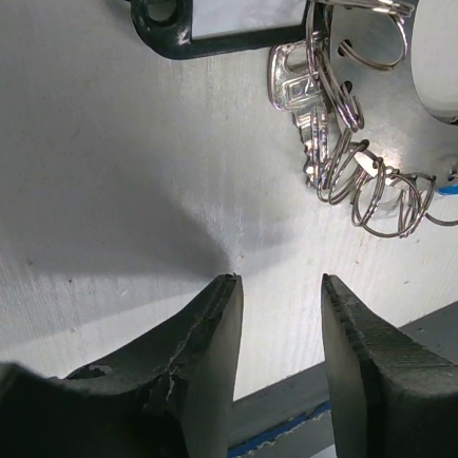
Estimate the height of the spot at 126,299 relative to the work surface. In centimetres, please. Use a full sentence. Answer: Relative to the work surface, the height of the spot at 126,299 is 0.0 cm.
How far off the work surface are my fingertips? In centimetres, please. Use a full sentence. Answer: The tool tip's height over the work surface is 1.6 cm.
